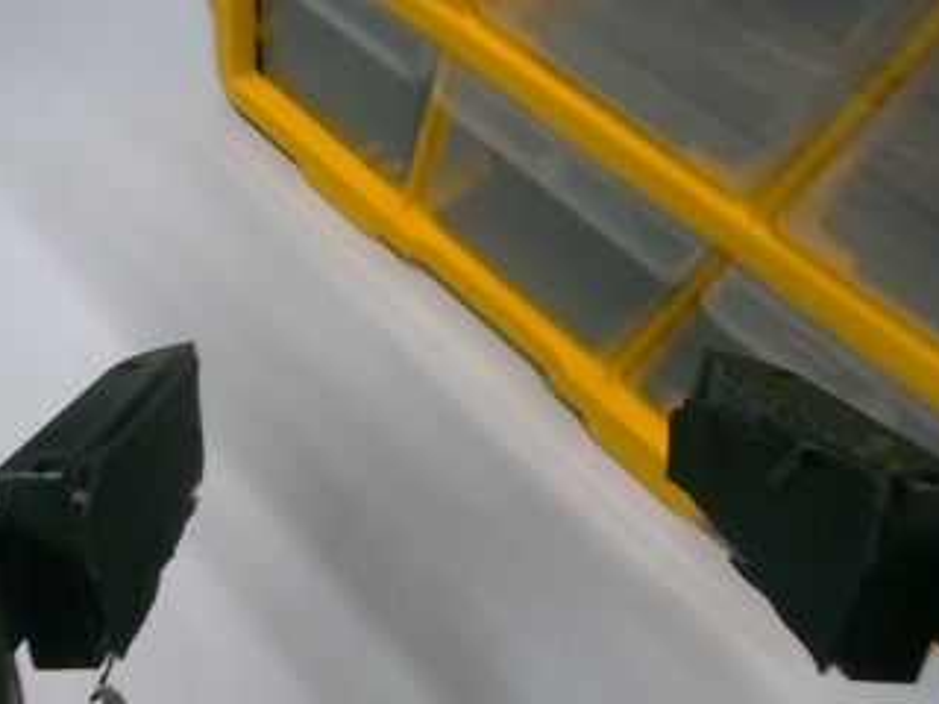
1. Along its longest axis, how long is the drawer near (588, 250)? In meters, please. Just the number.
0.108
